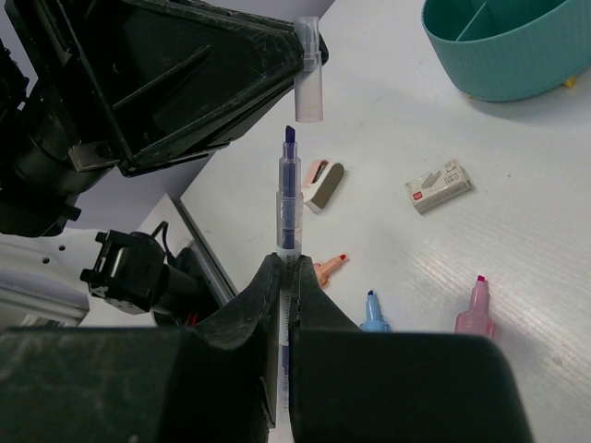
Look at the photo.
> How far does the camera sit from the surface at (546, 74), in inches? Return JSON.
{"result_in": 11.9}
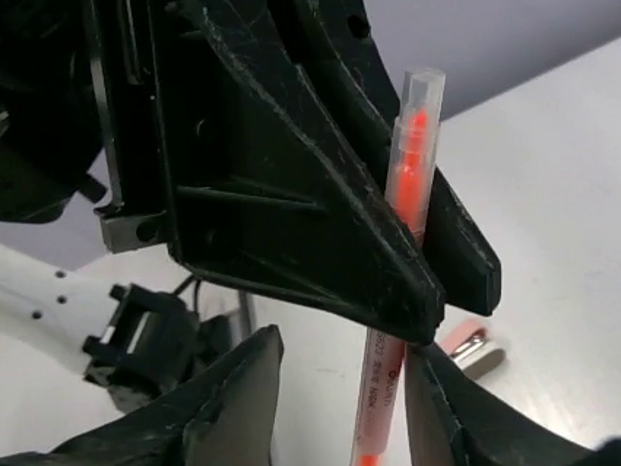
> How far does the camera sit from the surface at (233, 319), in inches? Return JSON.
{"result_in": 23.9}
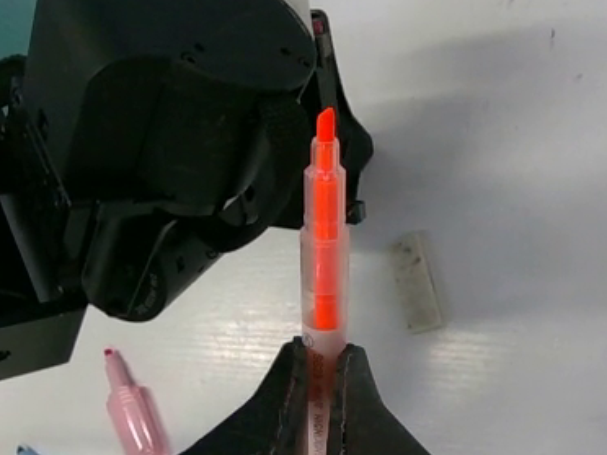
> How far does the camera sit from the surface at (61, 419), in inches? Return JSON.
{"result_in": 17.7}
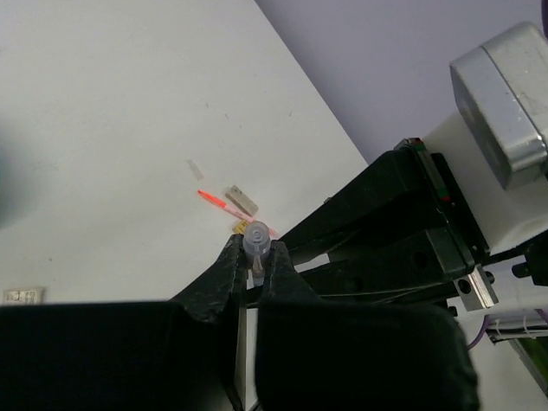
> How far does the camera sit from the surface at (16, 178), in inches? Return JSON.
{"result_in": 14.9}
